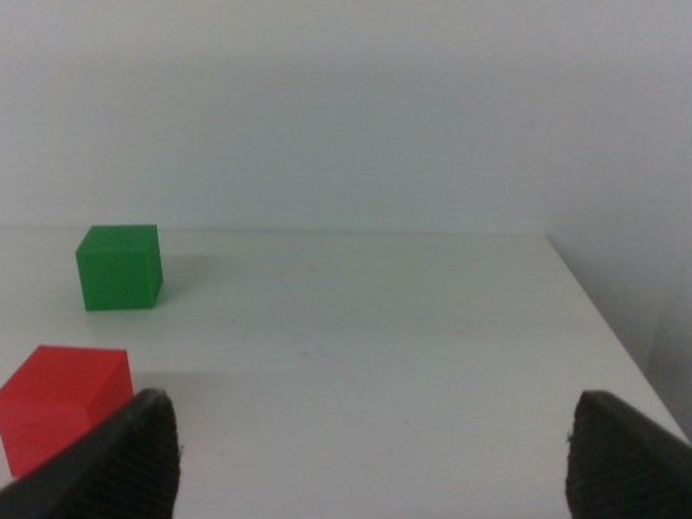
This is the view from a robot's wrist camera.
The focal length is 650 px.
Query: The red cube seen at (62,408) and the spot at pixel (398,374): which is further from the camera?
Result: the spot at pixel (398,374)
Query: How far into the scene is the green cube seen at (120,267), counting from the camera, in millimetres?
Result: ~495 millimetres
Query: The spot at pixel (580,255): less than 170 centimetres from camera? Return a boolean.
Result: true
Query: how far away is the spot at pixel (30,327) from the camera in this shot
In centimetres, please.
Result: ~47.7 centimetres
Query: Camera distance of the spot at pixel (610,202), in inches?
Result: ~25.7 inches
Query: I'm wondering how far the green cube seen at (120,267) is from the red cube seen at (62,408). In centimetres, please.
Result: ~18.0 centimetres
